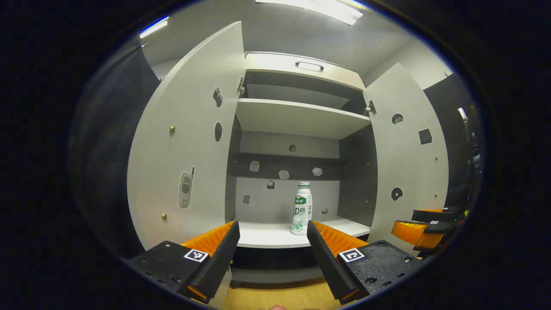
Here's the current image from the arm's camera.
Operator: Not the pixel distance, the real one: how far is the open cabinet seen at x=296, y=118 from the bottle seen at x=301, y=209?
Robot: ~35.2 cm
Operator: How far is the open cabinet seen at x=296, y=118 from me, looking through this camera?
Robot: ~47.6 cm
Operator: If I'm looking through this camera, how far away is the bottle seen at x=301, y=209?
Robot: ~38.7 cm
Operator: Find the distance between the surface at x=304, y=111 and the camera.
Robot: ~42.2 cm
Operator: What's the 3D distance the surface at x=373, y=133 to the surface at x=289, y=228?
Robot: ~51.9 cm
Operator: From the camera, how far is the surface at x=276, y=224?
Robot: ~51.0 cm
